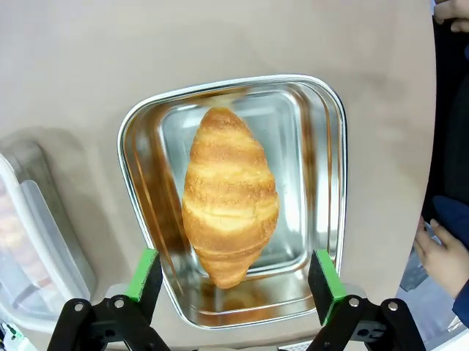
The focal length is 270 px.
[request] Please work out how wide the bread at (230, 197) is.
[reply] 6.4 cm
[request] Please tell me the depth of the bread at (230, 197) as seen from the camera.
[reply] 16.0 cm
